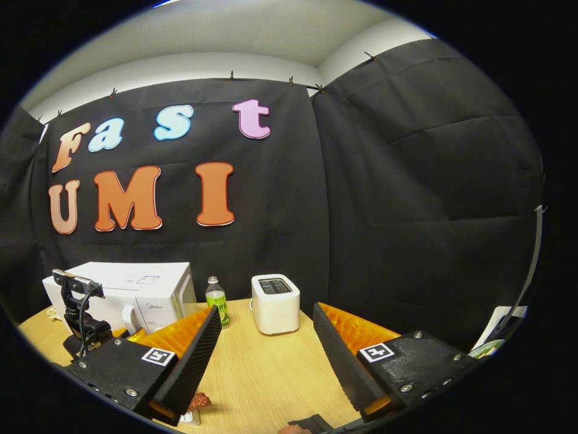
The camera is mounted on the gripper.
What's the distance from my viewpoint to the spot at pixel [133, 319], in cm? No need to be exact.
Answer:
Roughly 23 cm from the viewpoint.
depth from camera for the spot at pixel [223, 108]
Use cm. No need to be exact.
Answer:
Roughly 79 cm from the viewpoint.
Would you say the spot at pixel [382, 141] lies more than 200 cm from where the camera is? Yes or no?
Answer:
no
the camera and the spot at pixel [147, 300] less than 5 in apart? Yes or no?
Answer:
no
